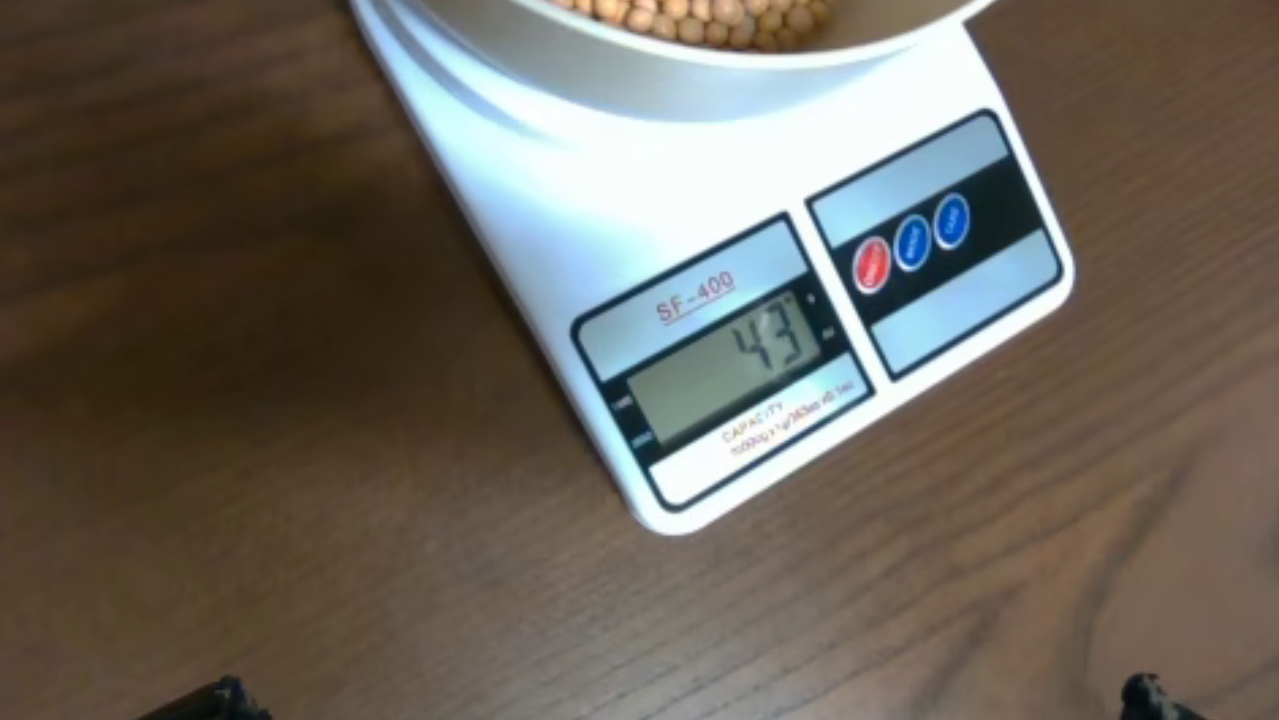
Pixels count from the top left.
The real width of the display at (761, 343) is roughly 0.8 in.
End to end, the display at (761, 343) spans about 2.0 in.
